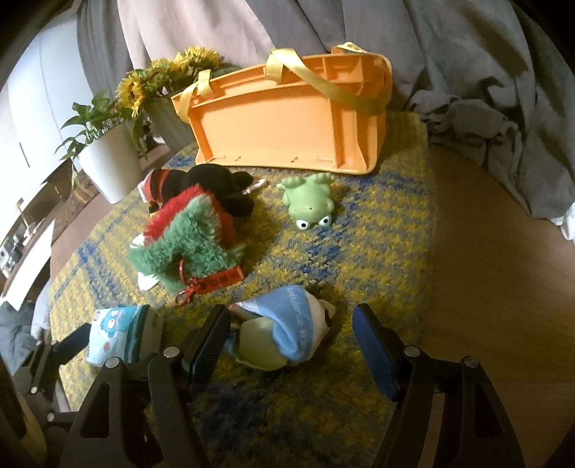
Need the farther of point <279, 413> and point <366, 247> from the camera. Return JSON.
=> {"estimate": "point <366, 247>"}
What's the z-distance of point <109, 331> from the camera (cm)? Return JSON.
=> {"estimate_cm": 11.7}
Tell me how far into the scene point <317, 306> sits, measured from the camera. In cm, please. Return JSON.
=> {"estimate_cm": 11.5}
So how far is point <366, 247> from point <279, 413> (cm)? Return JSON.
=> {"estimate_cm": 13.4}
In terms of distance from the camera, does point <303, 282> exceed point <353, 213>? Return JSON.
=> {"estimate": false}
